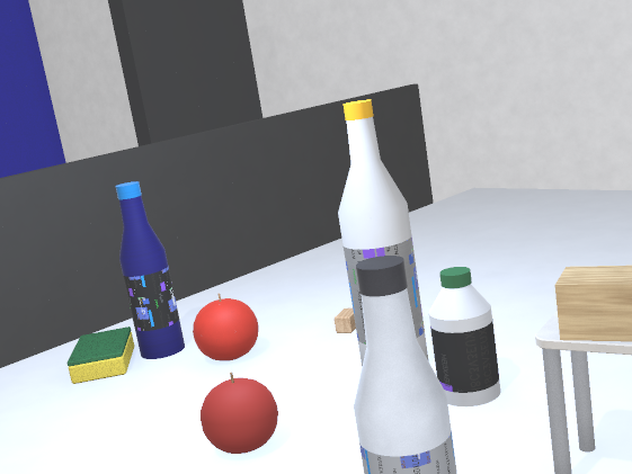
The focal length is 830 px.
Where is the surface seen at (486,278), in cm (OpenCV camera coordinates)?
(24.8, 6.1, 121.3)

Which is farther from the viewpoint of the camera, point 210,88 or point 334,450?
point 210,88

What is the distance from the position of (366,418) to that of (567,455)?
21.4 cm

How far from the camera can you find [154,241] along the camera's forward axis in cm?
108.6

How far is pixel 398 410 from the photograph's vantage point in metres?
0.506

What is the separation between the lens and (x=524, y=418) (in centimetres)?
77.7

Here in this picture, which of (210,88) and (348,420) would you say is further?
(210,88)

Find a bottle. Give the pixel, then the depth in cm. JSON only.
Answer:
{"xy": [148, 279], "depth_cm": 107.8}

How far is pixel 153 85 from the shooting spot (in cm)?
270.8

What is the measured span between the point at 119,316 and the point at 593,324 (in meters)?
1.003

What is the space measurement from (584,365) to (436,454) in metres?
0.224

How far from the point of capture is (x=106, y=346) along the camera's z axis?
1.089 m

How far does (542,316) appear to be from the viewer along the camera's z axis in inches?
40.39

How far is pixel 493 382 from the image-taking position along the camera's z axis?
82.2 centimetres

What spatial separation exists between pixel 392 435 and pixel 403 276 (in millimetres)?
97

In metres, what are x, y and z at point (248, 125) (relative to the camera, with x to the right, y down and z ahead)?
(-0.130, -0.214, 1.608)

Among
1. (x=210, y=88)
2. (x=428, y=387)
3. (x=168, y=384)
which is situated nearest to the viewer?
(x=428, y=387)

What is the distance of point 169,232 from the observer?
150.1 cm

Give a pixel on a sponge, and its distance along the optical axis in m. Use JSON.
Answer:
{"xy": [101, 355], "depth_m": 1.057}
